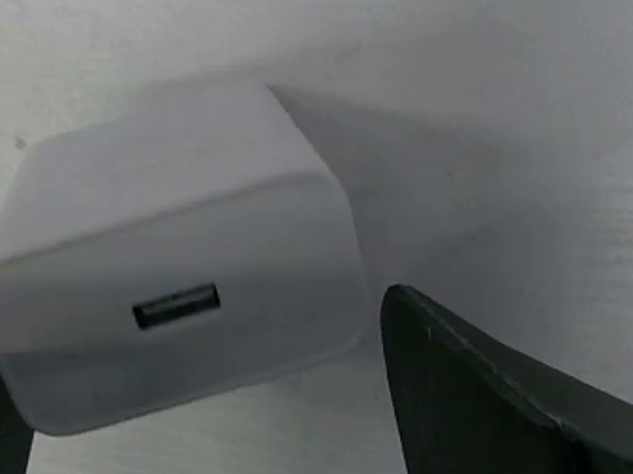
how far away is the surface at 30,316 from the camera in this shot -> Around 9.6 cm.
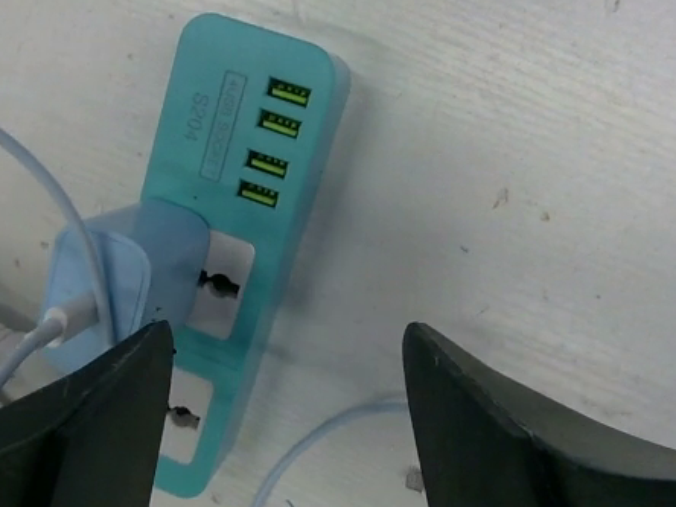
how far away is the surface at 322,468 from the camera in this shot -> Around 22.8 cm.
